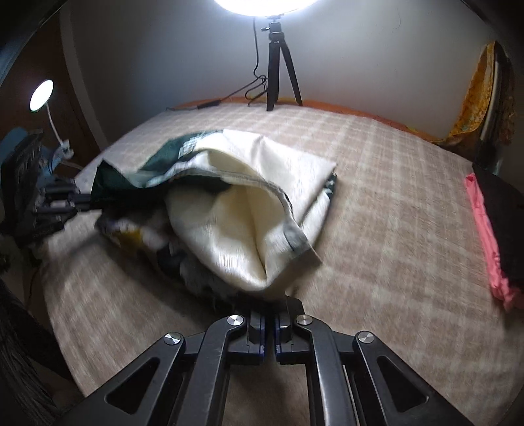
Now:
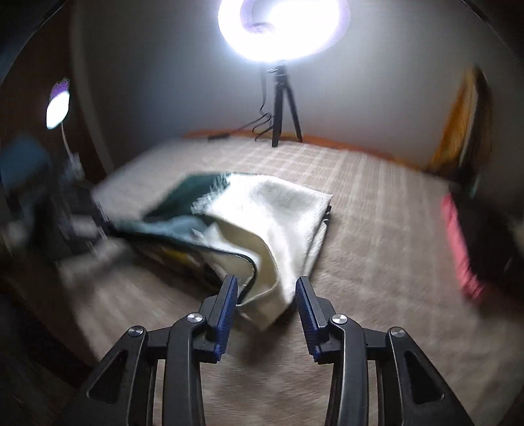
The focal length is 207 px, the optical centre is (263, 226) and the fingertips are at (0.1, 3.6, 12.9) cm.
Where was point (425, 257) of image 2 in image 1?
[453, 248]
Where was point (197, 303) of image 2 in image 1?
[155, 302]
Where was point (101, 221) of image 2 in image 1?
[74, 194]
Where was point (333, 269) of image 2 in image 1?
[338, 260]
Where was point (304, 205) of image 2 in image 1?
[301, 169]
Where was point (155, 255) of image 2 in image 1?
[116, 238]
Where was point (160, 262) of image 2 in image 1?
[119, 247]
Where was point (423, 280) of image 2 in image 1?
[450, 279]
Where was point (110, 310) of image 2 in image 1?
[73, 303]
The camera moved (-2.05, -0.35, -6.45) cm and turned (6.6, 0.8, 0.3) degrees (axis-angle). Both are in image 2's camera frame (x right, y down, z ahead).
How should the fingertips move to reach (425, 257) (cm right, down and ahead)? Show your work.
In image 1: (453, 248)
Lens distortion: too large to triangulate
Depth by eye ≈ 20.4 cm
Right of the camera ≈ 21.1 cm
Down from the camera ≈ 4.0 cm
Offset = (right, down, depth) - fingertips = (21.1, 4.0, 20.4) - (0.1, 3.6, 12.9) = (21.0, 0.4, 7.5) cm
Between the fingers? no
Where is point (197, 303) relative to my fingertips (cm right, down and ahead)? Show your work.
In image 1: (155, 302)
Lens distortion: too large to triangulate
Depth by eye ≈ 20.1 cm
Right of the camera ≈ -7.0 cm
Down from the camera ≈ 8.2 cm
Offset = (right, down, depth) - fingertips = (-7.0, 8.2, 20.1) - (0.1, 3.6, 12.9) = (-7.1, 4.6, 7.2) cm
Between the fingers? no
